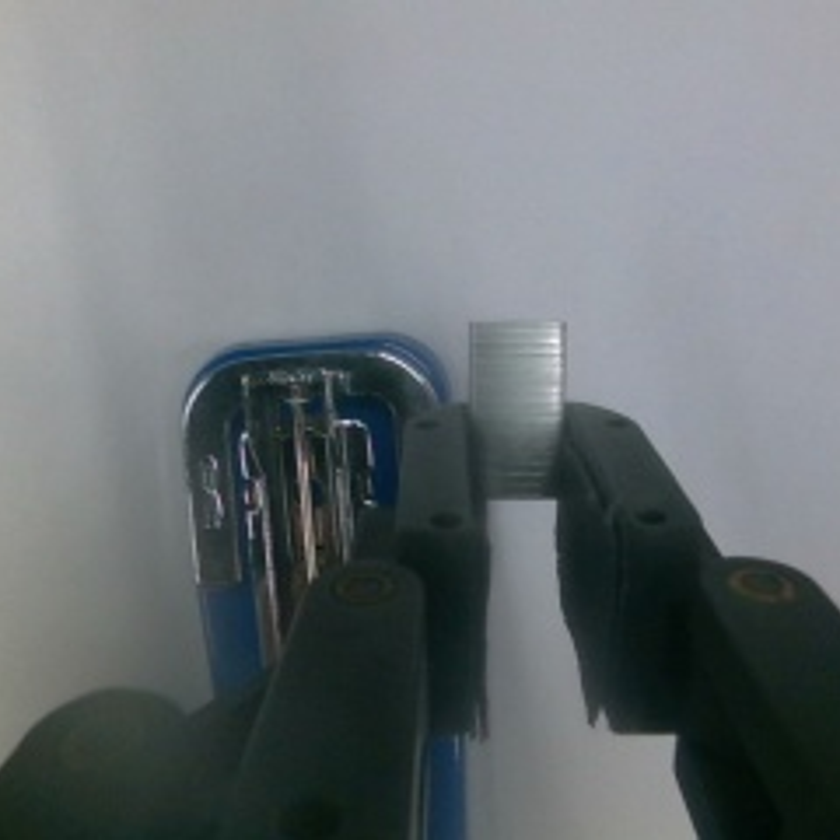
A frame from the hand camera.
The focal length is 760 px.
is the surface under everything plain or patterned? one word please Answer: plain
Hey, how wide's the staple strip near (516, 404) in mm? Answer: Roughly 13 mm.
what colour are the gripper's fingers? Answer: the gripper's fingers are black.
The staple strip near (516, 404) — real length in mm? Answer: Roughly 25 mm.
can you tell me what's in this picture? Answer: a robot gripper is holding a small ridged metallic strip that looks like staples, next to a blue and silver stapler on a plain pale surface.
